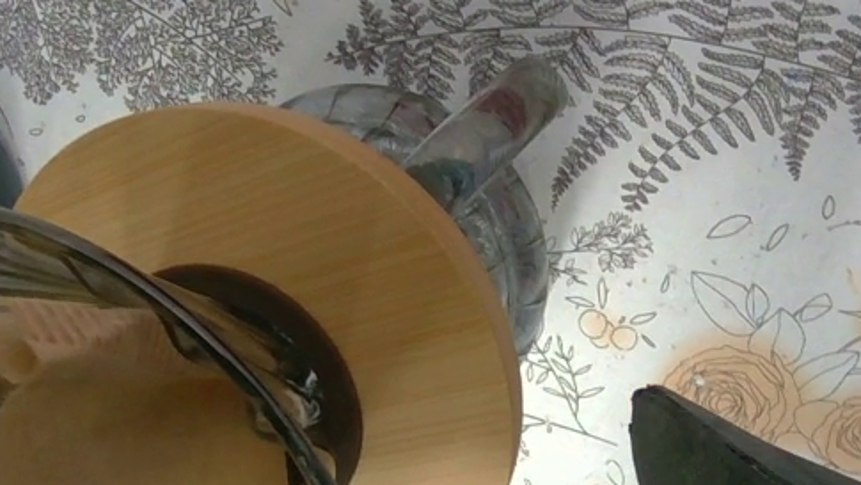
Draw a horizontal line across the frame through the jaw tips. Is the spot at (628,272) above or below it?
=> above
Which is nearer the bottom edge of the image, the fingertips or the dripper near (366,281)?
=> the fingertips
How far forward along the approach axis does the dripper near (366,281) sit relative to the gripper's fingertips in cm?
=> 1.1 cm
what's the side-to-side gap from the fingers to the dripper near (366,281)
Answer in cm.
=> 0.8 cm left
